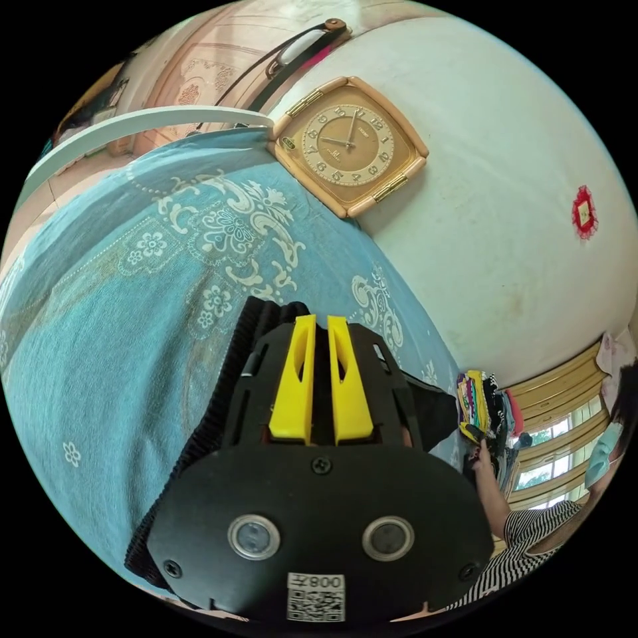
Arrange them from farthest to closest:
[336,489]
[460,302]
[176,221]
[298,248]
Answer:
[460,302] → [298,248] → [176,221] → [336,489]

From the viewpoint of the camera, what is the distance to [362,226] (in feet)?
2.230

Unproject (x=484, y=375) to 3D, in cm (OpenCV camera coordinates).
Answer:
(100.0, 31.5, 86.7)

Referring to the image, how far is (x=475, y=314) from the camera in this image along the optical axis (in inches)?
32.21

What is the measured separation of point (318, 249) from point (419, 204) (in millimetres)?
487

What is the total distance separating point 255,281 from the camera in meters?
0.267

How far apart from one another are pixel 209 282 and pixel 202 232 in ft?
0.282

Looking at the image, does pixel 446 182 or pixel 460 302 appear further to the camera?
pixel 460 302

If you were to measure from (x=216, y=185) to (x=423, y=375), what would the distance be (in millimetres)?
795

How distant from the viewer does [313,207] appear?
0.475m

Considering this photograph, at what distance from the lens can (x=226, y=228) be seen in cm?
25.6

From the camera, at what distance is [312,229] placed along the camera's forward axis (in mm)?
425

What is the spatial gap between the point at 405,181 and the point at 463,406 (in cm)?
120.4

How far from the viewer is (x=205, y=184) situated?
0.243 m

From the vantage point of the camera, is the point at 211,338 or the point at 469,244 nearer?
the point at 211,338

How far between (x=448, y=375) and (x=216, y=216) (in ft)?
3.931

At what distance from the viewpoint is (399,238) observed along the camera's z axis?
2.244 feet

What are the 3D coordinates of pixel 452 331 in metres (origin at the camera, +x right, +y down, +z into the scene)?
(0.781, 0.046, 0.958)

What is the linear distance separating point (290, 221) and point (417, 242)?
0.559 meters

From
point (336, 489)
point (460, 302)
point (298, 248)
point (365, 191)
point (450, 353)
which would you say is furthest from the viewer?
point (450, 353)

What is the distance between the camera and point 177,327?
6.57 inches

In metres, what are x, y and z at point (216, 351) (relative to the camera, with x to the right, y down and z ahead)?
(-0.122, 0.031, 0.195)

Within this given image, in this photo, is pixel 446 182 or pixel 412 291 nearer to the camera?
pixel 446 182
